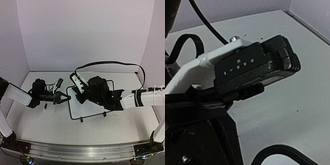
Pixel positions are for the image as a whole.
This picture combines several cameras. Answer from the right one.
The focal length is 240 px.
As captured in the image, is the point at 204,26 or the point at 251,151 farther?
the point at 204,26

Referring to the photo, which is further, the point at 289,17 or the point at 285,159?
the point at 289,17

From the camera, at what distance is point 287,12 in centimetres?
77.8

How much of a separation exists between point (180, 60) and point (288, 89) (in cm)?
24.2

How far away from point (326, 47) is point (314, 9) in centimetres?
15.6

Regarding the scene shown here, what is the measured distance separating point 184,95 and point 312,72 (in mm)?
410

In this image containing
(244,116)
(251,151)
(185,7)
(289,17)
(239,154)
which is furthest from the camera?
(289,17)

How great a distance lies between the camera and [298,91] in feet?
1.574

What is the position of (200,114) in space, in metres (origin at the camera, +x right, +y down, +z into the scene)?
(-0.035, 0.023, 0.170)

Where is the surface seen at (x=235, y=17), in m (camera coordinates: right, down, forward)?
(-0.041, -0.195, 0.696)

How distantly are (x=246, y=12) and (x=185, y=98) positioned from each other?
575 millimetres

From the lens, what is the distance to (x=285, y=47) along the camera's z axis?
14.2 centimetres

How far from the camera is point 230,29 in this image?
24.56 inches

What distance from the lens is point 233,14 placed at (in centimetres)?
67.9

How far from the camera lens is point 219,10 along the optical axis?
64.9 cm

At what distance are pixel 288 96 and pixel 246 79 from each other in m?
0.334

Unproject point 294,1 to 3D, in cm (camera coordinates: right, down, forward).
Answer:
(15.3, -27.7, 75.5)

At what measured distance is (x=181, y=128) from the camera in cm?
15.3

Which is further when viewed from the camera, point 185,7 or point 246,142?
point 185,7

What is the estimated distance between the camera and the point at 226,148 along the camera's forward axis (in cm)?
17.4

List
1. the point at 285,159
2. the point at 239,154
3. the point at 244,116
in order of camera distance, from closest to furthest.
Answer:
the point at 285,159 < the point at 239,154 < the point at 244,116

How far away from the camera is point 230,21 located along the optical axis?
657 millimetres

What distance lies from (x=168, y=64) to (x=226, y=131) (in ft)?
0.250
